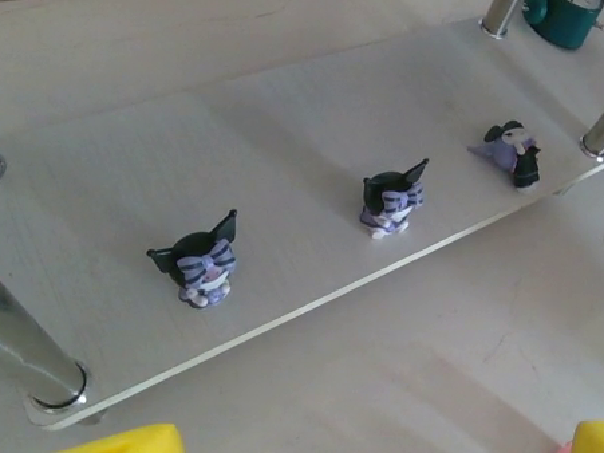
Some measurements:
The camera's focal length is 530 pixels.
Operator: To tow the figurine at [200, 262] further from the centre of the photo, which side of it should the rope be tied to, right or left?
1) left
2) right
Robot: 1
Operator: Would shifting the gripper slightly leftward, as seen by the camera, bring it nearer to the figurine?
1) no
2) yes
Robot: 2
